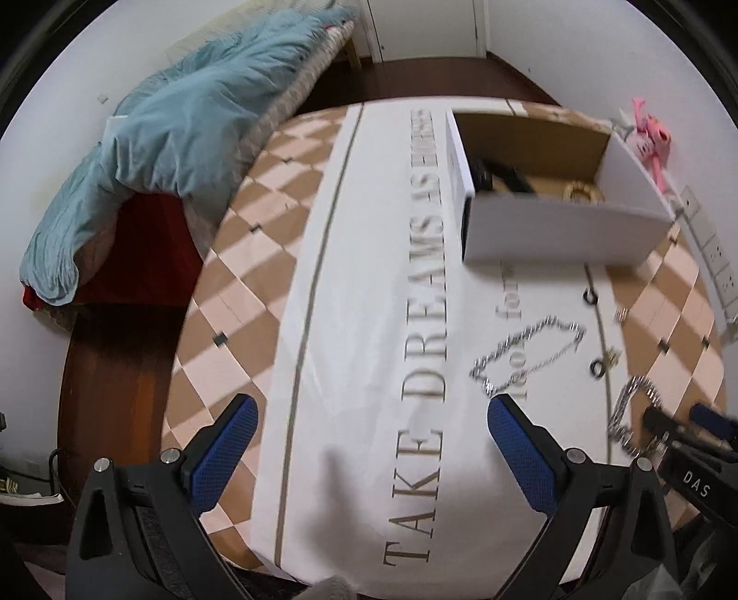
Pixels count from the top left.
Input: I'm wondering how far the point at column 352, row 473 is from the point at column 231, row 188. [inches] A rough figure will do.
Output: 15in
Input: I'm wondering how far the point at column 208, row 325 is from the point at column 386, row 493. [inches] A rough figure will do.
Output: 8in
Input: I'm wondering how far the point at column 248, row 138 is from the point at column 395, row 336. [inches] A rough figure will do.
Output: 18in
Input: Distance from camera to the point at column 386, row 493: does it exceed 10in? Answer yes or no.
Output: no
